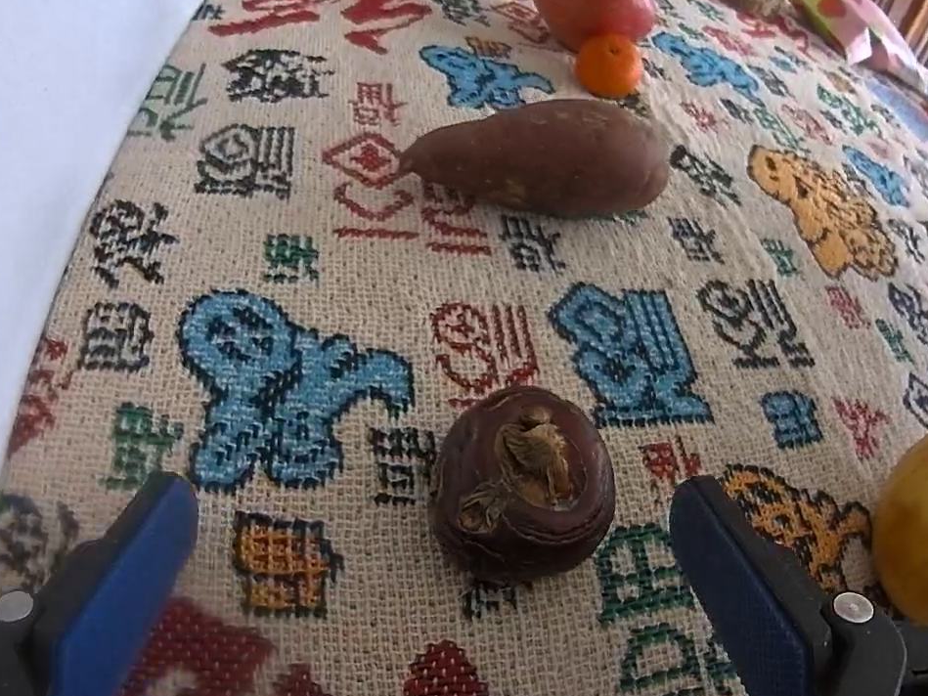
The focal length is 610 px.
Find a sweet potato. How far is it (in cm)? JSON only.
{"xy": [573, 158], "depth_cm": 18.1}
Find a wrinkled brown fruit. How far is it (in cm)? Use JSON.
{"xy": [524, 485], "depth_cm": 11.8}
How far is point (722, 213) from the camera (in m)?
0.226
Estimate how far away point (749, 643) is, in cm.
7.5
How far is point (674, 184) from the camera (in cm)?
23.2
